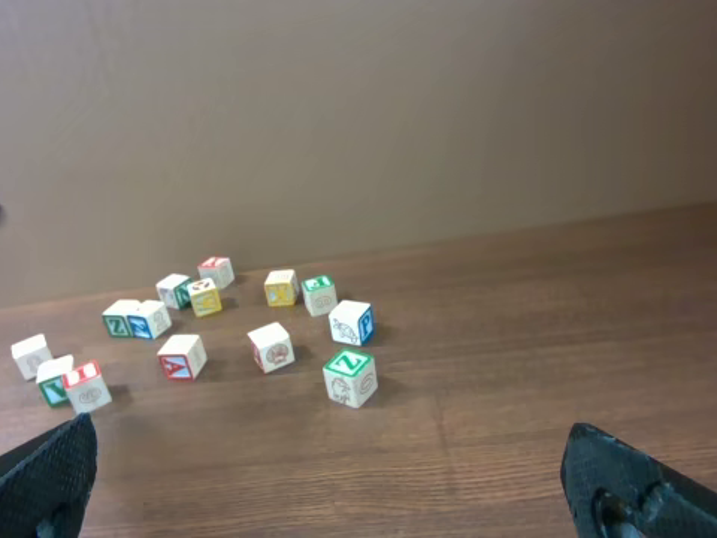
1. If the robot pushed the whitish cube at (182, 357) sideways toward the baseball cube at (350, 368), would it push to the right or left, as seen by the camera?
[a] left
[b] right
b
2. To slide the baseball cube at (350, 368) horizontally in the image until it touches the whitish cube at (182, 357), which way does the baseball cube at (350, 368) move, left or right?
[a] left
[b] right
a
